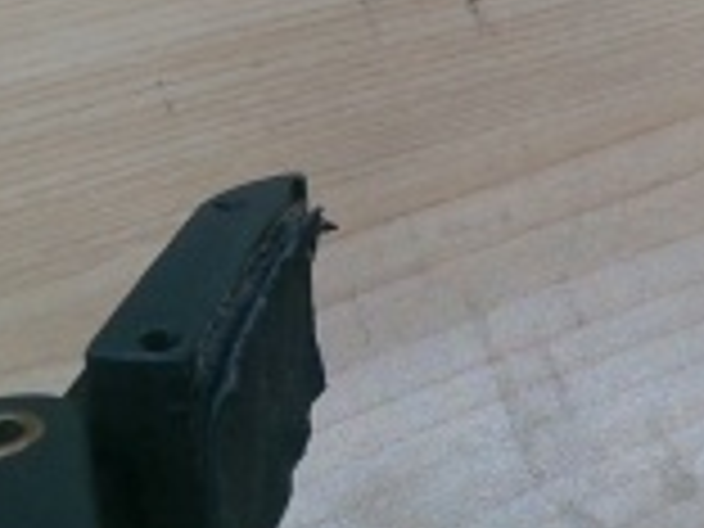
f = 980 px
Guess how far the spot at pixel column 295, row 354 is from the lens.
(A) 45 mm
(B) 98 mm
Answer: B
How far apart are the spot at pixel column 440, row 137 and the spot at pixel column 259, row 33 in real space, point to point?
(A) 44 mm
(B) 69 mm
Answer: A
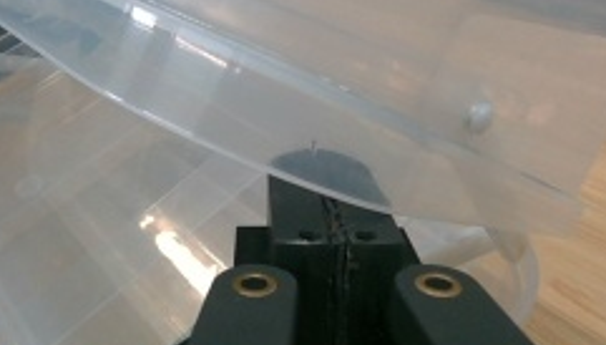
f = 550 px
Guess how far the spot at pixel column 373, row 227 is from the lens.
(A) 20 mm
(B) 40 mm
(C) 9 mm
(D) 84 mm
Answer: D
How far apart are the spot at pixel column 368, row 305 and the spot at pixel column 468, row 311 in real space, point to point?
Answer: 16 mm
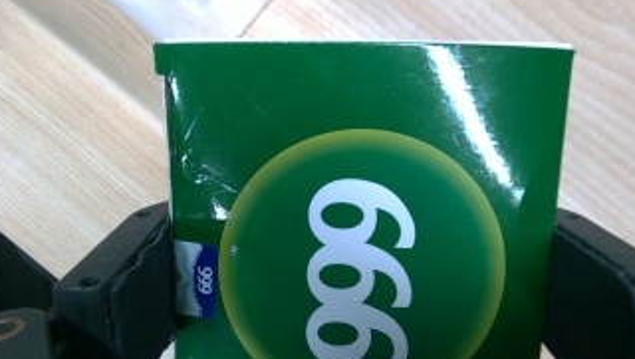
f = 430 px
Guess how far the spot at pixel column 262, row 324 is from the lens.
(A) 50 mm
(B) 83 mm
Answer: B
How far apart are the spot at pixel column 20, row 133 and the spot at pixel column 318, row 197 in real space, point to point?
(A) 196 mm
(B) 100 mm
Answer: A
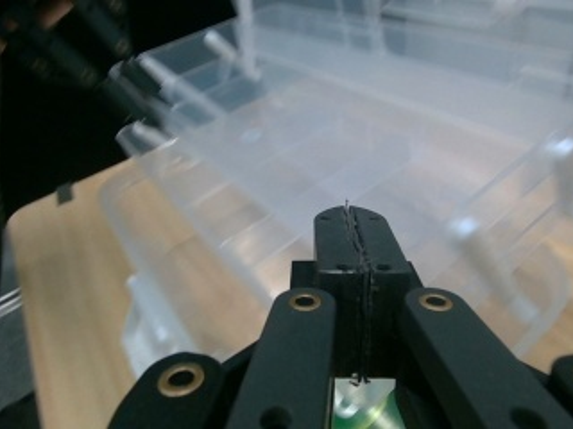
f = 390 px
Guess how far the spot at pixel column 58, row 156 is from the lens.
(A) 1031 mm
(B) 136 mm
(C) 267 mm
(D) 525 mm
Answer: A
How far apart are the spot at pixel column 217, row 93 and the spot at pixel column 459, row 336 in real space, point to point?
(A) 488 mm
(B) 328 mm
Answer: B
